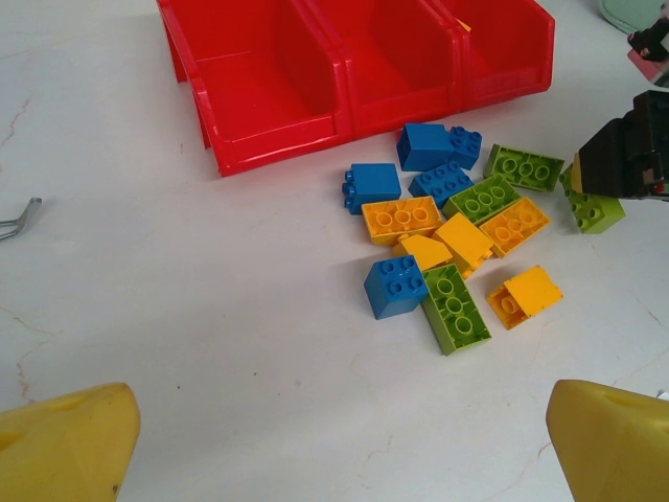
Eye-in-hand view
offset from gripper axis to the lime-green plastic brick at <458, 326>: Right by 3.5 inches, down by 4.4 inches.
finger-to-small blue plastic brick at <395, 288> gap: 7.8 inches.
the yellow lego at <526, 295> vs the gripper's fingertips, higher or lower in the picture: Higher.
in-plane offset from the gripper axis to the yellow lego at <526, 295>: Right by 5.6 inches, down by 3.6 inches.
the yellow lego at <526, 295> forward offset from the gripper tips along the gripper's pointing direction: 7.7 inches.
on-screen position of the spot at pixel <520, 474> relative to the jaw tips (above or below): Below.
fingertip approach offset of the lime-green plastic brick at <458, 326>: 7.2 inches.
